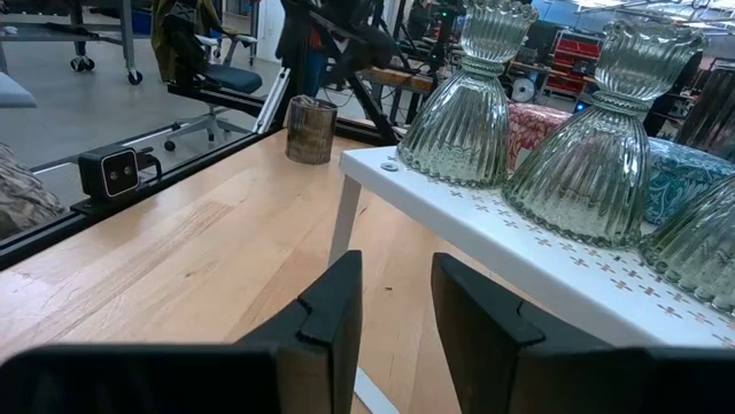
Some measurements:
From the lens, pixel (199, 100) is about 83 cm away.
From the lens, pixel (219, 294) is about 31 cm away.
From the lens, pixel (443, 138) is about 19 cm away.
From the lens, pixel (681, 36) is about 14 cm away.
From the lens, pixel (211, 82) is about 83 cm away.
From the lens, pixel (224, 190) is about 47 cm away.
